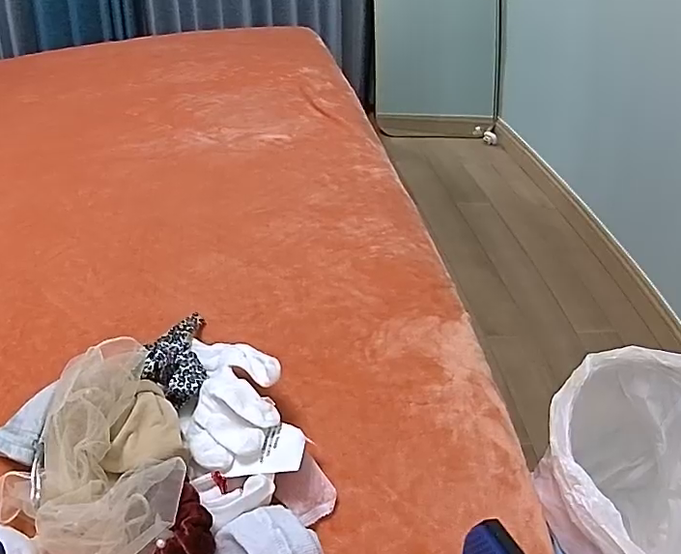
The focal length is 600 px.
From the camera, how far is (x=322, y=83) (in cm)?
111.9

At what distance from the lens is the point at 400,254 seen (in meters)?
0.636

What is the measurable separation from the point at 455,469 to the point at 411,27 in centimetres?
199.8

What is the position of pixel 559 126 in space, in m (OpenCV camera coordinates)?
(0.718, -0.495, 1.795)

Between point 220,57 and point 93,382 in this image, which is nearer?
point 93,382

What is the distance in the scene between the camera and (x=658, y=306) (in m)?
1.336

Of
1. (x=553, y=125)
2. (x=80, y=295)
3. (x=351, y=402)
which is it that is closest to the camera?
(x=351, y=402)

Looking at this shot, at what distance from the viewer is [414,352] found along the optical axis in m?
0.510

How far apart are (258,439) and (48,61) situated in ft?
4.627

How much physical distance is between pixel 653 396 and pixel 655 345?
3.091 feet

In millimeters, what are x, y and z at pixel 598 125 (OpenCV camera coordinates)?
(760, -452, 1583)

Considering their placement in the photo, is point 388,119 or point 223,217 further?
point 388,119

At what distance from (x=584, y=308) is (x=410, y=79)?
1184 mm

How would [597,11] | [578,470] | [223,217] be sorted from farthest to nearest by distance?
1. [597,11]
2. [223,217]
3. [578,470]

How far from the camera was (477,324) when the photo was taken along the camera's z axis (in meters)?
1.317

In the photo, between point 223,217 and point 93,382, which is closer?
point 93,382

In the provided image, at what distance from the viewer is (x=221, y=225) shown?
2.196 ft

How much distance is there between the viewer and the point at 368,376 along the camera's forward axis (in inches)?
18.90

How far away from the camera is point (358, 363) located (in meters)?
0.494

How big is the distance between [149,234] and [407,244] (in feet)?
0.953

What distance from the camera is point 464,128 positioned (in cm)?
225.2

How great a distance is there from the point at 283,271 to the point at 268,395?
171 millimetres

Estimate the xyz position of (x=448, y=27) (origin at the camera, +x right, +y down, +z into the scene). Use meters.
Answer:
(0.438, -0.946, 2.103)
